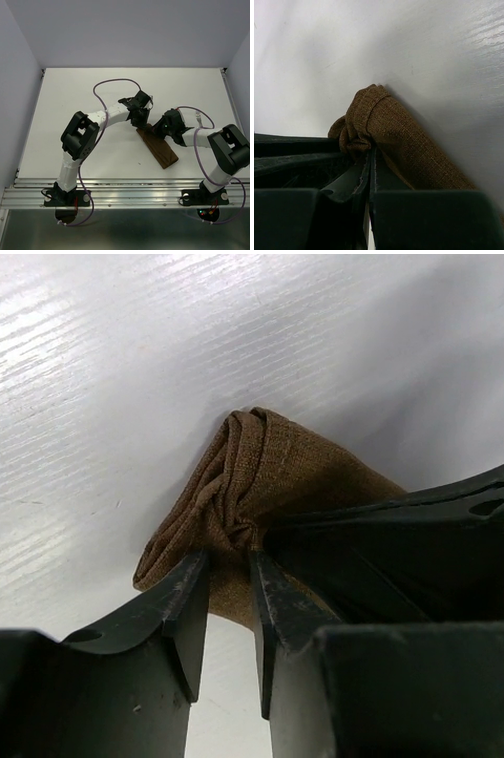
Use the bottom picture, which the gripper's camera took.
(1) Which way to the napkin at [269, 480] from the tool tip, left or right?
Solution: Right
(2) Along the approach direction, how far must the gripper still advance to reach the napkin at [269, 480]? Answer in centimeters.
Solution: ~2.2 cm
